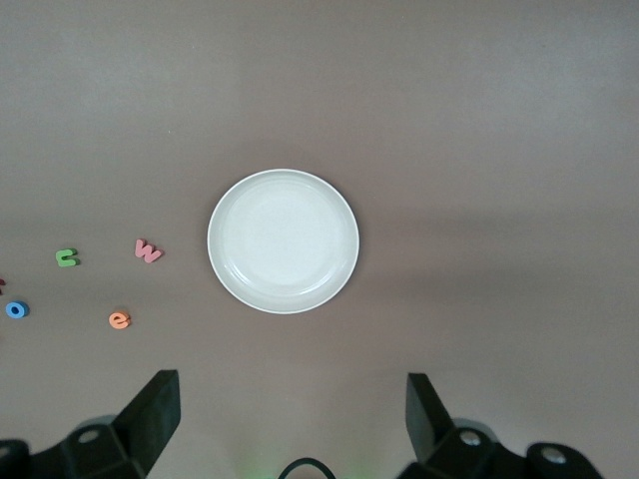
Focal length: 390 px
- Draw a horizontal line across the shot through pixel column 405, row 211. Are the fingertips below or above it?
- below
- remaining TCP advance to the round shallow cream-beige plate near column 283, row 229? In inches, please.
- 14.3 in
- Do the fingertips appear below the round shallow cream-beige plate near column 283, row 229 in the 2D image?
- yes
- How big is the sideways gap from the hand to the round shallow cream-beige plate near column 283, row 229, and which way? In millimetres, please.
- 38 mm to the left
